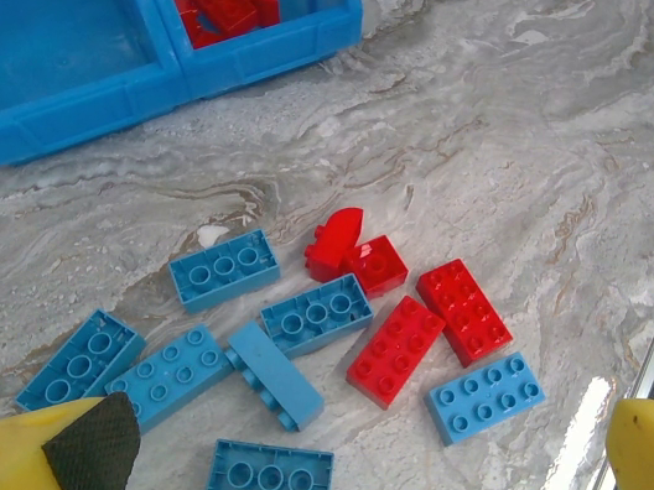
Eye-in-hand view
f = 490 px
Does the surface at (554, 405) or the surface at (181, 35) sit farther from the camera?
Answer: surface at (181, 35)
Looking at this photo, is the surface at (571, 137) farther from the camera than the surface at (577, 402)? Return a boolean.
Answer: true
Depth to the surface at (176, 56), please. Report lengths in m. No need to be exact. Number only.
Answer: 0.35
In this picture, how far from the camera is the surface at (331, 391)? Report lengths in m. No need to be exact. Number only.
Answer: 0.30
What's the as-the-crow-flies distance from the surface at (571, 137) to the surface at (577, 402)? Report lengths in m. No need to be exact. Number only.
Answer: 0.22
Where along the depth axis is the surface at (307, 61), counting from the camera? Report lengths in m. No need to be exact. Number only.
Answer: 0.41
Please give distance of the surface at (307, 61) from the surface at (331, 391). Report lengths in m. No need to be exact. Number only.
Answer: 0.27
